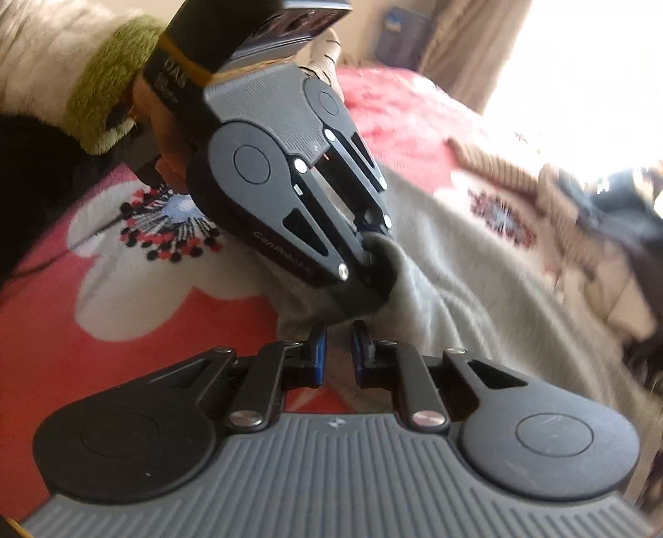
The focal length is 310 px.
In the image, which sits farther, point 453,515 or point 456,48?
point 456,48

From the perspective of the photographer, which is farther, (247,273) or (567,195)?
(567,195)

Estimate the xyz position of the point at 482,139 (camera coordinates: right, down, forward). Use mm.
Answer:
(387, -335, 717)

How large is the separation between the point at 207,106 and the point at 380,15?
1807mm

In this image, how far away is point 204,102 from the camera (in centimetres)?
9.5

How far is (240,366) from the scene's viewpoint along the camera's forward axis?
3.25 inches

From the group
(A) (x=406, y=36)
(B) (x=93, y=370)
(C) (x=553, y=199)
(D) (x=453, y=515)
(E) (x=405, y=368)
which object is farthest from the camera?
(A) (x=406, y=36)

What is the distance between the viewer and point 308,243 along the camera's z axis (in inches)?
4.82

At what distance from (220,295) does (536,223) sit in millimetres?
501

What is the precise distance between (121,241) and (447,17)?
1845 mm

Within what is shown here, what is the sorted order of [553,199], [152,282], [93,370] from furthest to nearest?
[553,199]
[152,282]
[93,370]

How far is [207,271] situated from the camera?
24.4 cm

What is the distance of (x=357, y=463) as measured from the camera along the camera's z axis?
0.05 metres

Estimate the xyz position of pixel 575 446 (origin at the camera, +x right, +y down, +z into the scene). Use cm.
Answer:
(4.8, 3.7, 4.0)

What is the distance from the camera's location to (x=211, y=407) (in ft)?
0.21

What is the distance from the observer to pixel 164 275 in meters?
0.23

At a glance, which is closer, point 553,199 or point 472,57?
point 553,199

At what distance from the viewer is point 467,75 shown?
141.1 cm

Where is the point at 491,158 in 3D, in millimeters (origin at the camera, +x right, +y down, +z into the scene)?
(301, -208, 531)

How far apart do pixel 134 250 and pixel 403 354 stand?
257mm

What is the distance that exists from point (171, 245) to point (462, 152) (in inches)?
21.07

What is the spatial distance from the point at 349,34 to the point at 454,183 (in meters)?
1.36

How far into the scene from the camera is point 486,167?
1.713 feet
